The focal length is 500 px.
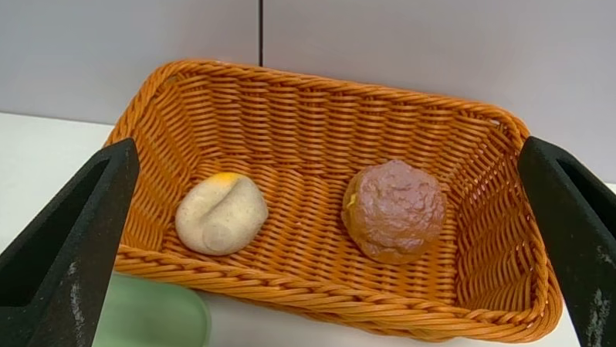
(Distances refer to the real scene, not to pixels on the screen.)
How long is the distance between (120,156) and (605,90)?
0.405m

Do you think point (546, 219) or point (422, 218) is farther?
point (422, 218)

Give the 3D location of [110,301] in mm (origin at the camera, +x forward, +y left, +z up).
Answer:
(359, 145, -93)

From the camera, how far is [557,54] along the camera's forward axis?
15.14 inches

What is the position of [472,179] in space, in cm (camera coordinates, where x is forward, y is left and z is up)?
(40.5, -13.0, -0.5)

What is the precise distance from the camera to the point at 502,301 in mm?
310

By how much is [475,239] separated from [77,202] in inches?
12.96

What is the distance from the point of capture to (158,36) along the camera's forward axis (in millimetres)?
403

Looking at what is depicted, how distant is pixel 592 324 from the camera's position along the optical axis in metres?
0.095

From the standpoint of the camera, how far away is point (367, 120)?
406 millimetres

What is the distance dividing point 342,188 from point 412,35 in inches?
5.30

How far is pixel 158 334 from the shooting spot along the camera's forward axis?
0.347 meters

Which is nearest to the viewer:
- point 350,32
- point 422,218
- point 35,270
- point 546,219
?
point 35,270

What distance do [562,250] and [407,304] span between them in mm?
179

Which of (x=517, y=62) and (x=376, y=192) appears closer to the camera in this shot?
(x=376, y=192)

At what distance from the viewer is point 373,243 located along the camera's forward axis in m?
0.365

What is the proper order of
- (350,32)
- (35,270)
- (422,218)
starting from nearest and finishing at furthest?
(35,270)
(422,218)
(350,32)

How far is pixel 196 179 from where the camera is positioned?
42.5 cm

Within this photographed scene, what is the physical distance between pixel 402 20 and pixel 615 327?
319mm

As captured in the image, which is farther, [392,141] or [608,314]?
[392,141]

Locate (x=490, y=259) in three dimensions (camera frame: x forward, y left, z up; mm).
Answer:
(351, -125, -59)

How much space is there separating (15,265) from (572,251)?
10.4 cm

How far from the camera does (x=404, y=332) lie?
346mm
